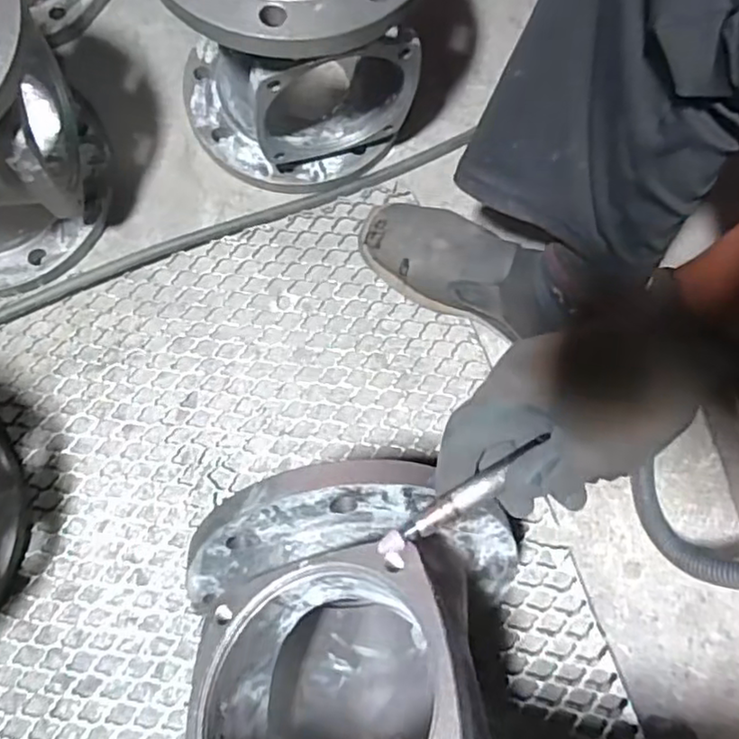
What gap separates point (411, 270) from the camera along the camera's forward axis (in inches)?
24.40

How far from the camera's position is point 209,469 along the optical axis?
24.54 inches

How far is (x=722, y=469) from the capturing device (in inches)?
26.37

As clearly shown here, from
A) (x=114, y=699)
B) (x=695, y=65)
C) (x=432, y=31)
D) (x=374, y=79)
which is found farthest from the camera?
(x=432, y=31)

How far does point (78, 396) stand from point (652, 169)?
1.761ft

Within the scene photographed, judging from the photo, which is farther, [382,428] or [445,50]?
[445,50]

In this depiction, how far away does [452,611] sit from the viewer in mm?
452

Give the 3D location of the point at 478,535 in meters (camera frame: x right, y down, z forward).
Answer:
(0.074, 0.115, 0.476)

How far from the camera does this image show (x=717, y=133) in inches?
16.70

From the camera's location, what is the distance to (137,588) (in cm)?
60.1

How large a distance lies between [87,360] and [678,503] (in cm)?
59.5

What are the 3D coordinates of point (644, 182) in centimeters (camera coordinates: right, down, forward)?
(19.0, -13.2, 46.0)

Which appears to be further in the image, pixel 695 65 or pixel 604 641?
pixel 604 641

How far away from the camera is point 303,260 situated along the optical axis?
670 millimetres

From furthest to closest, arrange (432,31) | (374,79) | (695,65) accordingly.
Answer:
1. (432,31)
2. (374,79)
3. (695,65)

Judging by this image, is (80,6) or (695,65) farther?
(80,6)

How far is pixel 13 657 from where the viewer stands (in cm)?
57.9

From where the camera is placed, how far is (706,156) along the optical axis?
447 mm

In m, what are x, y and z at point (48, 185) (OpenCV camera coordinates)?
(-0.277, -0.159, 0.525)

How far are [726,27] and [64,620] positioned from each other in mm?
670

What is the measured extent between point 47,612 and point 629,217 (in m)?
0.599

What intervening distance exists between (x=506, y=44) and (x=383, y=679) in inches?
26.88

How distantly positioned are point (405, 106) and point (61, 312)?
0.405 metres
